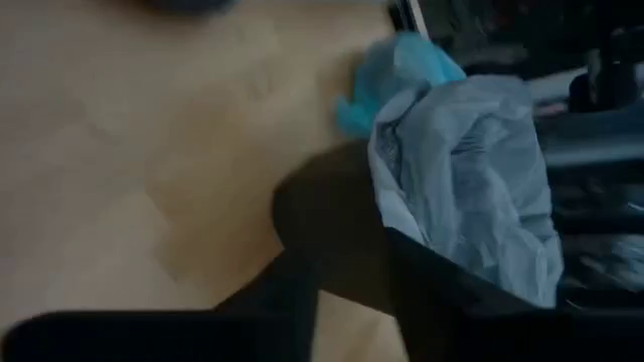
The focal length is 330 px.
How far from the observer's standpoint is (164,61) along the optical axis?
11.27 inches

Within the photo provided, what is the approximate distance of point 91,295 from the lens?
0.23 metres

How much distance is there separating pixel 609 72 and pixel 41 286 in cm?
47.9

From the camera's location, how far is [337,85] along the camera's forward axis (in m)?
0.49

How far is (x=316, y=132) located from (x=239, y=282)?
8.57 inches

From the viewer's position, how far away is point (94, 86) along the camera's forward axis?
0.24 meters

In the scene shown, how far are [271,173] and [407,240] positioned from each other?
294 mm

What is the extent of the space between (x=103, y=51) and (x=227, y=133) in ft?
0.40

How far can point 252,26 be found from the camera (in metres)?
0.37

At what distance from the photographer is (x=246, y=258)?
338mm

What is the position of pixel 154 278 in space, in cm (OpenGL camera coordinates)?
(-13.9, -7.7, -26.4)

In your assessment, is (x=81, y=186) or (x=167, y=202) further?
(x=167, y=202)

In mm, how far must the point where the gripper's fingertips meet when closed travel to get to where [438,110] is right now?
137

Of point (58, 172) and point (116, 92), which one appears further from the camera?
point (116, 92)

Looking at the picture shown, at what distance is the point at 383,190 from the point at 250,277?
207 mm

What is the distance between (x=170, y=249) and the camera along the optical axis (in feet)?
0.91

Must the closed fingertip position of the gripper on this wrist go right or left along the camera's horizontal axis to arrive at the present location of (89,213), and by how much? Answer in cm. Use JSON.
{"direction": "left", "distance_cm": 18.0}

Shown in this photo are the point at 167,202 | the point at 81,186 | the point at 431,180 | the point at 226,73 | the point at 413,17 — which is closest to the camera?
the point at 431,180

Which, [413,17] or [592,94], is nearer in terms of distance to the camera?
[592,94]

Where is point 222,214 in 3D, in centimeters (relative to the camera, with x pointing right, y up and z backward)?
(-10.0, -3.0, -32.0)

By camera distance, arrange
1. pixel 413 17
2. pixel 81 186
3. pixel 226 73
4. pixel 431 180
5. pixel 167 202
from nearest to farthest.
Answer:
pixel 431 180
pixel 81 186
pixel 167 202
pixel 226 73
pixel 413 17

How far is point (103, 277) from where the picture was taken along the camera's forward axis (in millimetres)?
236

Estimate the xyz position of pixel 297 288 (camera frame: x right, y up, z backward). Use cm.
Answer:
(-0.5, -2.1, -6.5)

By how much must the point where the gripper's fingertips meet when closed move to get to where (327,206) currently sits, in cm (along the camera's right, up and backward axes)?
(-0.7, 0.0, -16.3)

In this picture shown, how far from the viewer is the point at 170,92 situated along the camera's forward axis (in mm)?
288

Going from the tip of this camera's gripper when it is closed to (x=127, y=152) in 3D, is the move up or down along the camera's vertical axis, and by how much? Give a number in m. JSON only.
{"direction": "up", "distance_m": 0.044}

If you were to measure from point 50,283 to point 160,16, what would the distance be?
230mm
